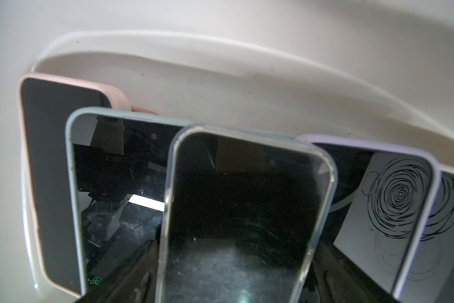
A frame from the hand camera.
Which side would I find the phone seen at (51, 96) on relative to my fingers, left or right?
Hmm, left.
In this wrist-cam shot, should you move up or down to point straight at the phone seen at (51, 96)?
Looks like up.
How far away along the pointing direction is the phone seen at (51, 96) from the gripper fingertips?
Close to 3.7 centimeters.
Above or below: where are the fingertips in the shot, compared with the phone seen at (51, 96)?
The fingertips appear below the phone seen at (51, 96) in the shot.
